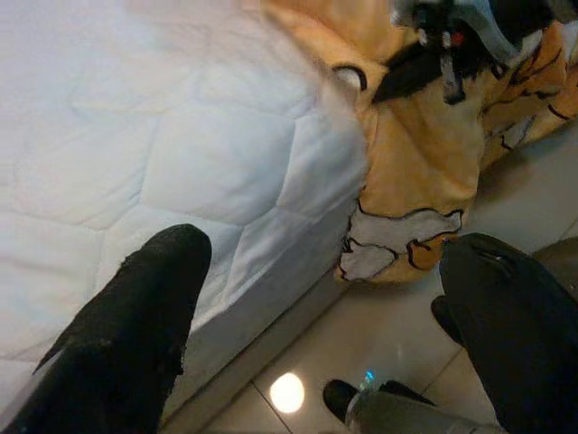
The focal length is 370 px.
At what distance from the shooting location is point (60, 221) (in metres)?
0.293

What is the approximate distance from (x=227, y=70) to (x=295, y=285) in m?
0.280

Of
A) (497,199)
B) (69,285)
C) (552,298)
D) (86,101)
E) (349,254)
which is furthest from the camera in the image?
(497,199)

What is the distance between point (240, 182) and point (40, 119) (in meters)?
0.192

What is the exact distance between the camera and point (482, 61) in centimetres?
26.4

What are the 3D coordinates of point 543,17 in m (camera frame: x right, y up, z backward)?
(0.163, 0.130, -0.239)

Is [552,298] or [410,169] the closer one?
[552,298]

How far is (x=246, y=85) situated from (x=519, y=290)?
307 mm

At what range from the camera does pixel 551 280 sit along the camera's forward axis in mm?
72

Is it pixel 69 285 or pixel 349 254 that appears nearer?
pixel 69 285

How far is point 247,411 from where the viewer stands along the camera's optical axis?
2.454 feet

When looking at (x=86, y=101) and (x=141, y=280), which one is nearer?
(x=141, y=280)

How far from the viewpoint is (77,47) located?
0.364 meters

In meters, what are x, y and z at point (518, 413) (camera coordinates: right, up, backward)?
(0.041, -0.036, -0.067)

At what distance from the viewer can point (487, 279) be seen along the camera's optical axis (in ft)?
0.262

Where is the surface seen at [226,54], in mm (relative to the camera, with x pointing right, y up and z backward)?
(-63, 152, -343)

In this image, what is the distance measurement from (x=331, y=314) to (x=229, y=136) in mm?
591

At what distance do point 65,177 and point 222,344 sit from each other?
0.259 metres

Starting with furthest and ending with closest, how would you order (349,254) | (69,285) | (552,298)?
(349,254), (69,285), (552,298)

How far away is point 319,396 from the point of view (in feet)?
2.464

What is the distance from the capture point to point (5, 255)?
28.4cm

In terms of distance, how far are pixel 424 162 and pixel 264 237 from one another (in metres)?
0.201

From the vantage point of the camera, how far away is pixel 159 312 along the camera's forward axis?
0.070 meters
